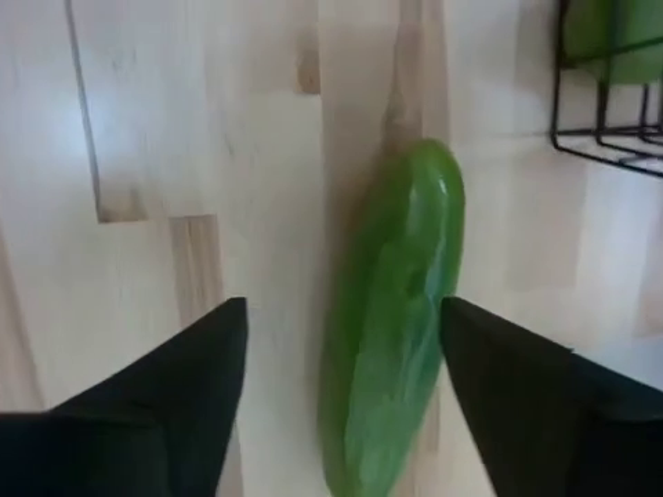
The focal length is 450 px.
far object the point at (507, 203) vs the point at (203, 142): point at (507, 203)
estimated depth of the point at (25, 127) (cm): 14.9
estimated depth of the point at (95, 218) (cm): 16.2
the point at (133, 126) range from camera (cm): 15.9
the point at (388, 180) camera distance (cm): 17.2
